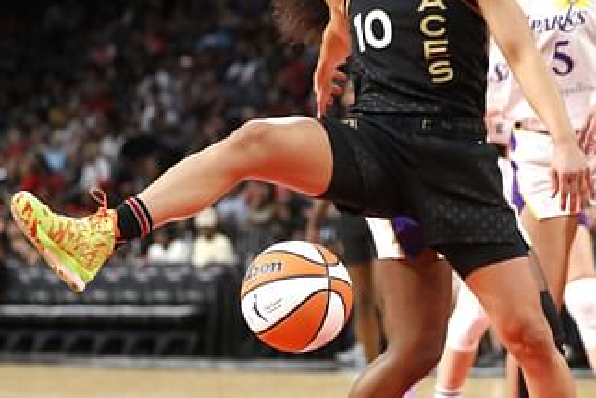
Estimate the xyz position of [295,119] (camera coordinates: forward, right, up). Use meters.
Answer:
(4.90, -0.01, 0.21)

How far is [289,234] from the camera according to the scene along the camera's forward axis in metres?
17.0

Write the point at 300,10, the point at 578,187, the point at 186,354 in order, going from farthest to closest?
the point at 186,354, the point at 300,10, the point at 578,187

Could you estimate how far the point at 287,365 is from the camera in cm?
1610

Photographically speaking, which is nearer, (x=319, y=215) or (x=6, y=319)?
(x=319, y=215)

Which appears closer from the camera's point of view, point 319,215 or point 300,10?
point 300,10

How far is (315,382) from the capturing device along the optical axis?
1368 centimetres

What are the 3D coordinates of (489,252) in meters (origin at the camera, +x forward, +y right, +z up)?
(4.90, 0.52, -0.15)

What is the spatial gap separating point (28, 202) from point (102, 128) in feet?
64.0

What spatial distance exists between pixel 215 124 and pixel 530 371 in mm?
16803

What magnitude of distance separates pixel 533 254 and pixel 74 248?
1.92 metres

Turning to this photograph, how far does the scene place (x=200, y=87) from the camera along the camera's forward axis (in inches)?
950

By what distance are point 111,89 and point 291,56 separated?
3.78m

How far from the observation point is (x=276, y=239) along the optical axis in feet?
55.8

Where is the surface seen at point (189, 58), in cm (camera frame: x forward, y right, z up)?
(2565, -152, 198)

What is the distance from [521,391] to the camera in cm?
593

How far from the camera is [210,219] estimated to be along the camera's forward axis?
59.1 ft

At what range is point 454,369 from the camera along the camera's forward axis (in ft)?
24.2

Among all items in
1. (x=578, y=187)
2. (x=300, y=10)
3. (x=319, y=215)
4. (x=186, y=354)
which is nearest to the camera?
(x=578, y=187)

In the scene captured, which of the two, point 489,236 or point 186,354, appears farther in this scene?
point 186,354

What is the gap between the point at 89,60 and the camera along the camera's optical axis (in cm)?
2786

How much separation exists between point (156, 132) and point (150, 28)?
4401mm

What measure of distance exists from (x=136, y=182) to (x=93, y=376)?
6762 mm
